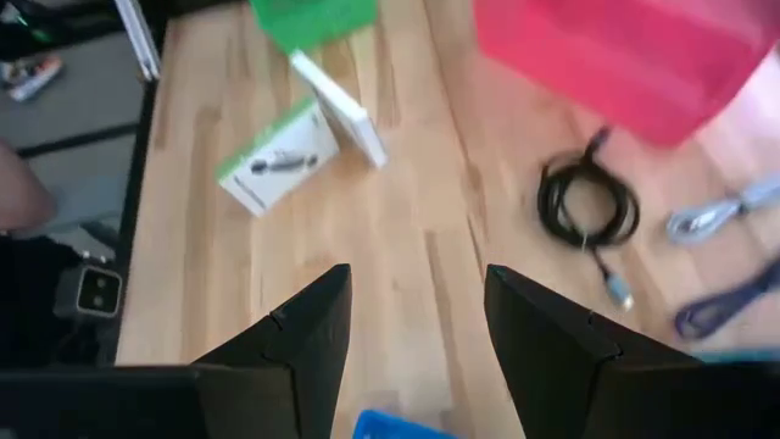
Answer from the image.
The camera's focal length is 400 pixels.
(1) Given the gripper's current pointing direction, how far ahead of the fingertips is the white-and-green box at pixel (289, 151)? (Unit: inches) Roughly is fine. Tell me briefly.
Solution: Roughly 11 inches ahead of the tips.
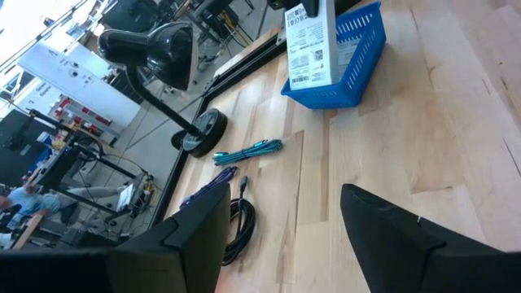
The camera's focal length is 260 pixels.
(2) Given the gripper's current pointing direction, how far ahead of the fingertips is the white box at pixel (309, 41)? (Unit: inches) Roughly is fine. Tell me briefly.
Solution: Roughly 11 inches ahead of the tips.
